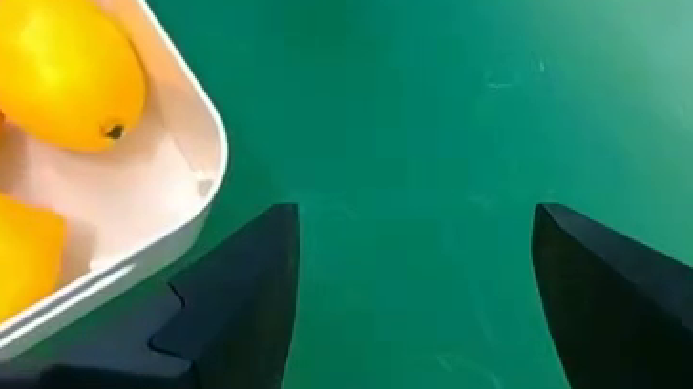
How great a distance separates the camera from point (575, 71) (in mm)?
297

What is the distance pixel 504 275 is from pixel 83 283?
17.0 cm

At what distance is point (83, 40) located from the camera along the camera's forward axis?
206 mm

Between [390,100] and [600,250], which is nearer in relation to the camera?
[600,250]

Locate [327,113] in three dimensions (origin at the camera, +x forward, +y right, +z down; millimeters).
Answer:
(270, -8, -36)

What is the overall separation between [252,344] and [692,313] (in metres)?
0.051

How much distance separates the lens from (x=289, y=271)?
95 mm

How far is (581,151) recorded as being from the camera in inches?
11.26

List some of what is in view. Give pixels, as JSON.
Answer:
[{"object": "white basket", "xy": [178, 119]}]

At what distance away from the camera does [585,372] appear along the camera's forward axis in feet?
0.306

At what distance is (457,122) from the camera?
0.916ft

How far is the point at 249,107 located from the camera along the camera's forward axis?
265 millimetres

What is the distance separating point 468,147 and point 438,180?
0.87 inches

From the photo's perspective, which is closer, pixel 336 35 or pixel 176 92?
pixel 176 92

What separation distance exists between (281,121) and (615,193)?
6.19 inches

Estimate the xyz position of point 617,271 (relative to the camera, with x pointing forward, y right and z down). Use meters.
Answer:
(0.081, 0.036, 0.010)

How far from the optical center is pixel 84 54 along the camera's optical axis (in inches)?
8.06

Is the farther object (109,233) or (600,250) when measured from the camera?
(109,233)
